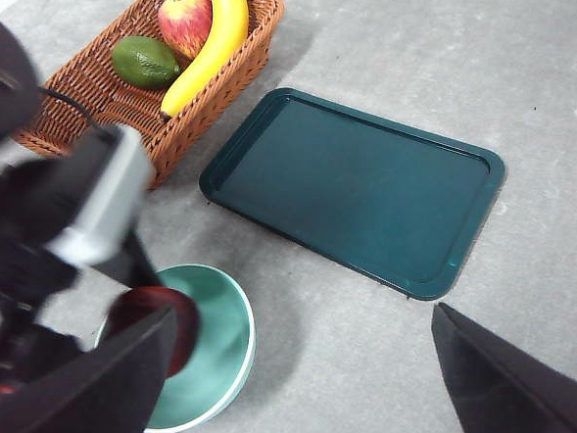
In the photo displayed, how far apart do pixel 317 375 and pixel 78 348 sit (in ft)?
0.56

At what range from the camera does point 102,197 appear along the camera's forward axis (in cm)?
20.5

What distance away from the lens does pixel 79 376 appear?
0.281 ft

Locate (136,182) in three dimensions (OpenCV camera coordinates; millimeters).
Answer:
(-76, -17, 223)

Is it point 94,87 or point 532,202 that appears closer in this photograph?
point 532,202

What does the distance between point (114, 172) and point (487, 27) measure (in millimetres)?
469

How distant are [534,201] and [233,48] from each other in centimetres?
34.0

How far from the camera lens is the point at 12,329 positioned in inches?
8.82

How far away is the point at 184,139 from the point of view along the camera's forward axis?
0.46m

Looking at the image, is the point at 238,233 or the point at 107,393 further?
the point at 238,233

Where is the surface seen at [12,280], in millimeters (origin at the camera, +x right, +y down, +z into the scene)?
(-129, 30, 213)

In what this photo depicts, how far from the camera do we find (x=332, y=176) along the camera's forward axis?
432 millimetres

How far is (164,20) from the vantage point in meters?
0.51

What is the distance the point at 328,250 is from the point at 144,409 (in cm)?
29.2

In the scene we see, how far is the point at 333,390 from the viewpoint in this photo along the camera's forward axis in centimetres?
33.3

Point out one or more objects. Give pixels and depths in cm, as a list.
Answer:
- dark green tray (359, 190): 41.8 cm

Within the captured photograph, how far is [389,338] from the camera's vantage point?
1.131 feet

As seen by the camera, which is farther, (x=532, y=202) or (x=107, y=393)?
(x=532, y=202)
